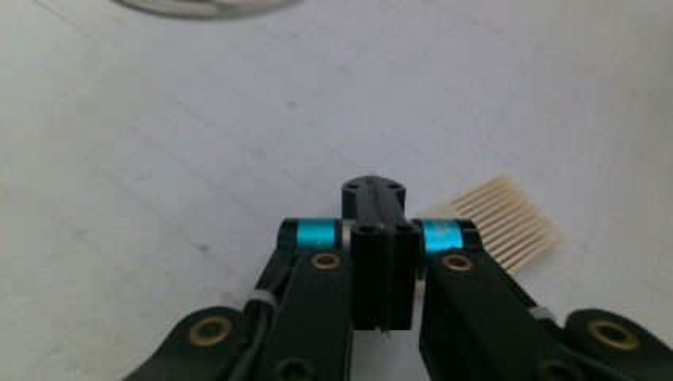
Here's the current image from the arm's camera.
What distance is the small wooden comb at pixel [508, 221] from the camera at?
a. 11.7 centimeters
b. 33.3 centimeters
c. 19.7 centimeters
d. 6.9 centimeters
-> a
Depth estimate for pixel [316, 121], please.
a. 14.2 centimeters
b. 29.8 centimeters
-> a
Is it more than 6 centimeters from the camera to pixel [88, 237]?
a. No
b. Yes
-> b
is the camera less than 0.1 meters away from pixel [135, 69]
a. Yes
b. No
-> b
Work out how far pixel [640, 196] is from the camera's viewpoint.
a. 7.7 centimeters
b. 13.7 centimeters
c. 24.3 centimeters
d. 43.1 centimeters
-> b
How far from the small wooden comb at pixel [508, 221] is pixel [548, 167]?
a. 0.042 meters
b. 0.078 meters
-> a
